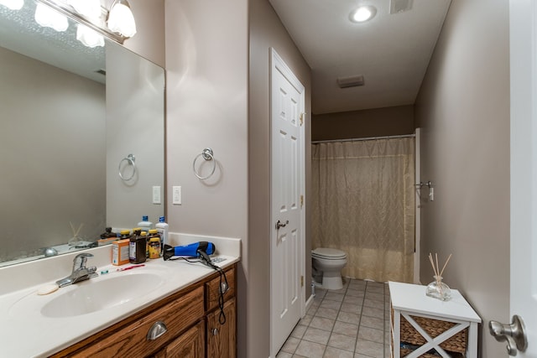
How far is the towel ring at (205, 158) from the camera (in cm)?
151.8
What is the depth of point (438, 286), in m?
1.338
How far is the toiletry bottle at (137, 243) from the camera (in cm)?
135.1
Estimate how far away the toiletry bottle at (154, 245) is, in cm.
146.1
